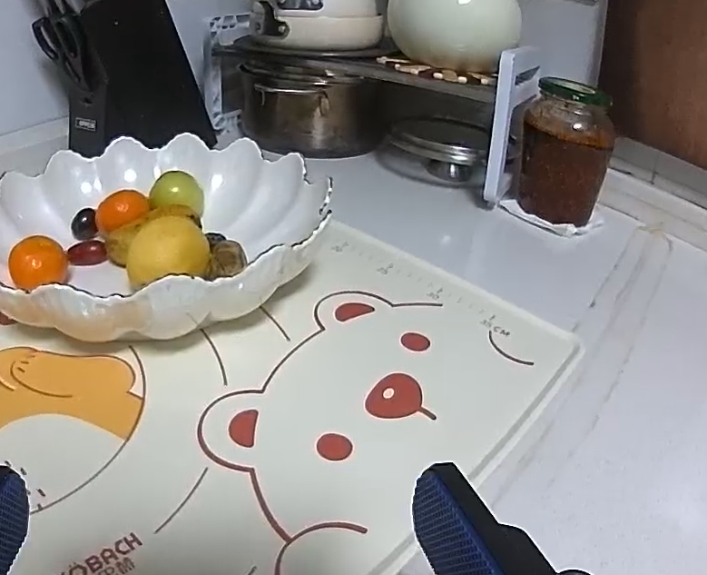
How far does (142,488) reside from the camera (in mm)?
250

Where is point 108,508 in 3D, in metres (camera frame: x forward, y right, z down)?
(0.236, -0.114, 0.107)

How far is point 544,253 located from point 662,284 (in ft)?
0.43

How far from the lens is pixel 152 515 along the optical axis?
23.7 cm

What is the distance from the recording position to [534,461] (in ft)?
0.97

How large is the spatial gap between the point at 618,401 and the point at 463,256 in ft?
0.66

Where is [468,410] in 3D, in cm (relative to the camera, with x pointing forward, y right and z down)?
(32.7, 7.1, 7.1)

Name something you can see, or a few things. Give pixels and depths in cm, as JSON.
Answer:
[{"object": "jar", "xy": [566, 154], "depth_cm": 53.4}, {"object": "yellow fruit", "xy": [167, 250], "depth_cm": 34.7}, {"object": "knife block", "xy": [135, 59], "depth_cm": 52.9}, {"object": "green fruit", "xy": [178, 191], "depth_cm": 45.2}, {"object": "rack", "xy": [434, 75], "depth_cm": 56.0}]

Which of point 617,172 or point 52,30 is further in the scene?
point 617,172

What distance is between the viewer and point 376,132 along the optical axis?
2.338 ft

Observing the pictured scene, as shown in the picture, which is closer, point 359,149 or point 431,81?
point 431,81

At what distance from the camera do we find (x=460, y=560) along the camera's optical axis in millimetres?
92

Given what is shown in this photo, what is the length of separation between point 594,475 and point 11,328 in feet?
1.30

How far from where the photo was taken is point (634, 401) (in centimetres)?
35.0

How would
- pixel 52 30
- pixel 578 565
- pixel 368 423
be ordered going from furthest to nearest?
pixel 52 30
pixel 368 423
pixel 578 565

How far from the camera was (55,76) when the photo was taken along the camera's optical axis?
0.57 metres

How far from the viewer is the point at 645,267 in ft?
1.74

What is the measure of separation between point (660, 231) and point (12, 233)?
69.7cm
